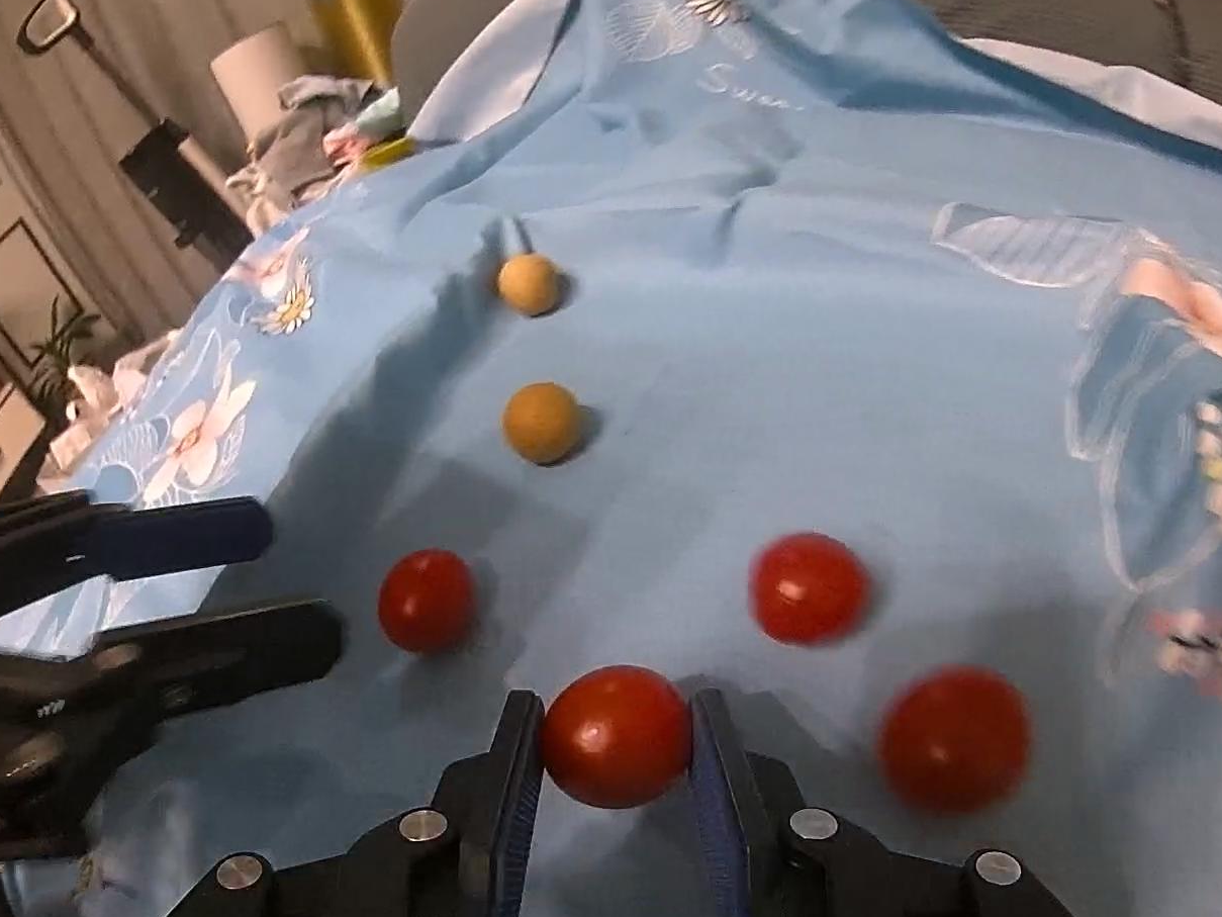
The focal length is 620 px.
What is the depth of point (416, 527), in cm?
19.9
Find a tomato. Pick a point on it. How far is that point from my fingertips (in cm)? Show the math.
Where the fingertips would meet: pixel (621, 720), depth ≈ 12.9 cm
Tomato: pixel (617, 737), depth ≈ 10.6 cm
Ahead = object depth - fingertip depth = 10.6 - 12.9 = -2.3 cm
Right of the fingertips ≈ -0.1 cm
Down from the fingertips ≈ -0.3 cm
Distance = sqrt(ahead^2 + right^2 + down^2) = sqrt((-2.3)^2 + (-0.1)^2 + (-0.3)^2) = 2.3 cm
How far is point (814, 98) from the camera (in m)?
0.379
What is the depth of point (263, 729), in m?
0.163
